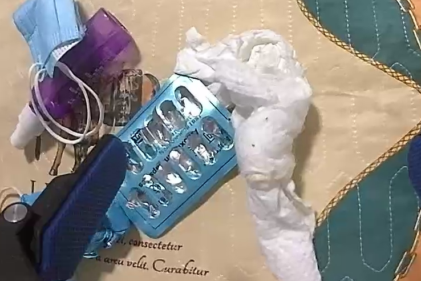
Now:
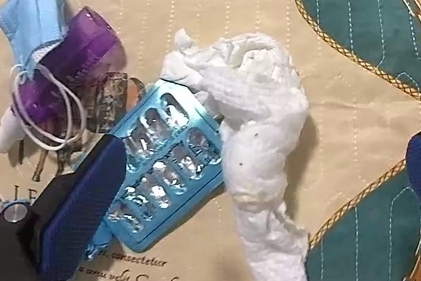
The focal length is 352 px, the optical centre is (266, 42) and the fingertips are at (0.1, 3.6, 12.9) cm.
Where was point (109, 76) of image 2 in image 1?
[125, 73]
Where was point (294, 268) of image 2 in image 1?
[302, 244]
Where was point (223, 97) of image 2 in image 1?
[235, 86]
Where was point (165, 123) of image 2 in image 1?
[179, 113]
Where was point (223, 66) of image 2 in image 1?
[233, 60]
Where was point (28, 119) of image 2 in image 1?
[47, 115]
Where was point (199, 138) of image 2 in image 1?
[212, 126]
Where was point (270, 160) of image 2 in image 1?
[279, 142]
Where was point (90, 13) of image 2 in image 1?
[107, 13]
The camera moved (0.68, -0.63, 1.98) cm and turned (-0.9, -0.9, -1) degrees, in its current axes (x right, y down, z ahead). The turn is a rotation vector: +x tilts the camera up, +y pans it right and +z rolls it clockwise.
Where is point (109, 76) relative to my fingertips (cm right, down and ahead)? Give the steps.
Match in image 1: (125, 73)
Lens distortion: too large to triangulate
Depth by eye ≈ 21.4 cm
Right of the camera ≈ -10.3 cm
Down from the camera ≈ 2.2 cm
Offset = (right, down, depth) - fingertips = (-10.3, 2.2, 21.4) - (0.1, 3.6, 12.9) = (-10.4, -1.4, 8.5) cm
Between the fingers? no
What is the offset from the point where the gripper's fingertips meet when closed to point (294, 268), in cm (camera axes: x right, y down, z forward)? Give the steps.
Match in image 1: (302, 244)
Lens distortion: too large to triangulate
Depth by eye ≈ 15.4 cm
Right of the camera ≈ 1.4 cm
Down from the camera ≈ 11.6 cm
Offset = (right, down, depth) - fingertips = (1.4, 11.6, 15.4) - (0.1, 3.6, 12.9) = (1.3, 8.0, 2.5) cm
Between the fingers? no
